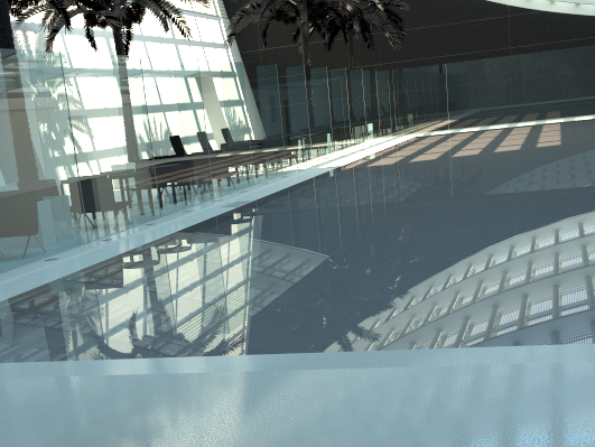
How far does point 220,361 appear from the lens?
6477mm

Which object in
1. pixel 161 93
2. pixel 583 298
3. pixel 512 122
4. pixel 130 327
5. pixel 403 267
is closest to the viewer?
pixel 583 298

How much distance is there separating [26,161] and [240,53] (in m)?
33.2

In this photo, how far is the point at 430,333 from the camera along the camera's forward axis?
6741 millimetres

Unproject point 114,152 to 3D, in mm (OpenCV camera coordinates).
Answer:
(-2830, -1075, 15385)

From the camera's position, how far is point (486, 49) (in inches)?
1680

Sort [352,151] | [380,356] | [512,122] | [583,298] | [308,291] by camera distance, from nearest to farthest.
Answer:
1. [380,356]
2. [583,298]
3. [308,291]
4. [352,151]
5. [512,122]

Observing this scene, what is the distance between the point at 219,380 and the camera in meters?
5.85

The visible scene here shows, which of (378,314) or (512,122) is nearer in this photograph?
(378,314)

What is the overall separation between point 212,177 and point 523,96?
24461 mm

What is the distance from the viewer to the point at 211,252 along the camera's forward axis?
477 inches

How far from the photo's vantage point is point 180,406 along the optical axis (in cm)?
537

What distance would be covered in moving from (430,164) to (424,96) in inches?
747

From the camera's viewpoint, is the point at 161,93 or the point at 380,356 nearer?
the point at 380,356

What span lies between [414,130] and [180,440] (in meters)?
38.4

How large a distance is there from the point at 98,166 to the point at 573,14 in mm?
30783

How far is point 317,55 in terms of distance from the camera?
44.4 m

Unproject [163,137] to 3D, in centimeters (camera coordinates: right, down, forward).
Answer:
(-234, -147, 1736)

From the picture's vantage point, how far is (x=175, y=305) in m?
8.78

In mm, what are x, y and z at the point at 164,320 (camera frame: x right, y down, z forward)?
(-1112, 805, 8104)

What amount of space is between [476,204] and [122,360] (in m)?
8.48

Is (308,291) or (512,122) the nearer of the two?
(308,291)

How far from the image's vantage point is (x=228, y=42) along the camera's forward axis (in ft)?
107
